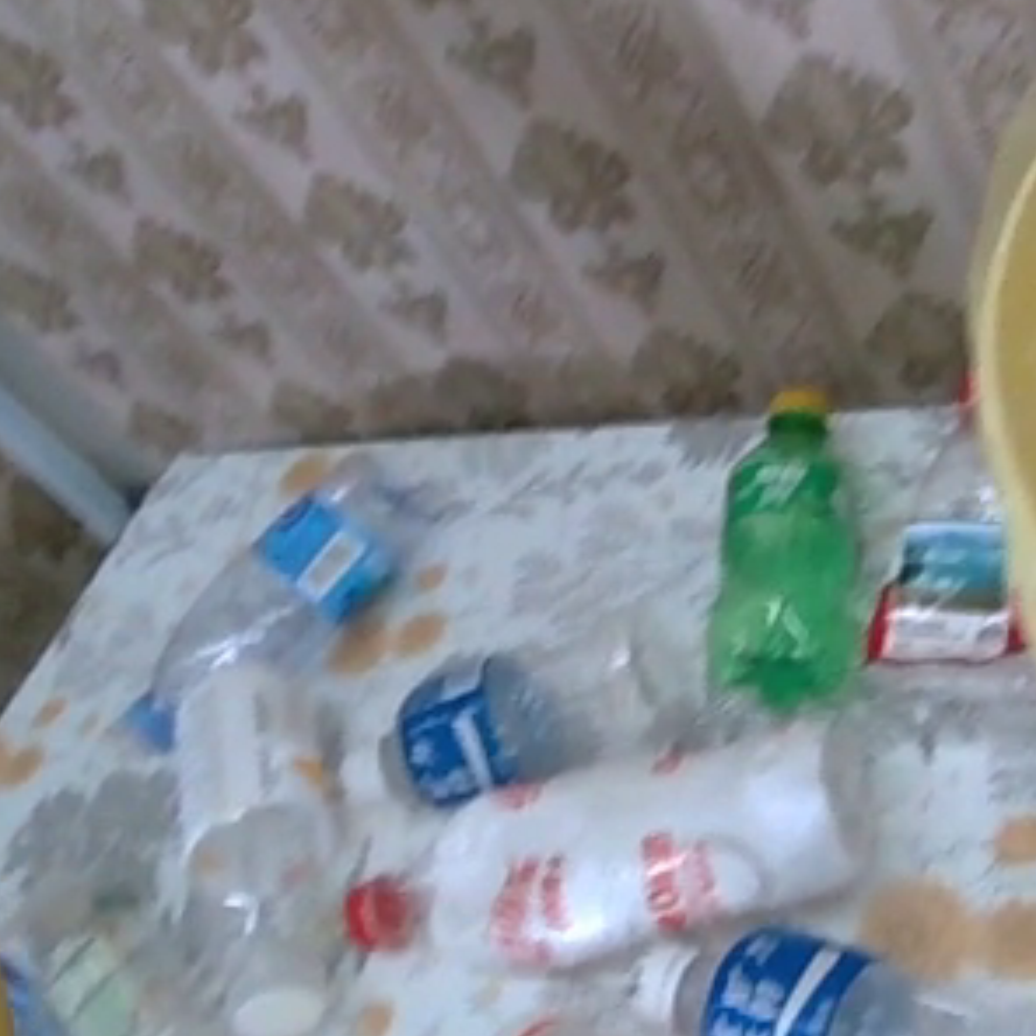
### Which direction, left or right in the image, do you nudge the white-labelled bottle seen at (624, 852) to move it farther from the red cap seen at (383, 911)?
Right.

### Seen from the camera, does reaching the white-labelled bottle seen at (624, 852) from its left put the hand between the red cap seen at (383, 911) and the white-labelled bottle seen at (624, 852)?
Yes.

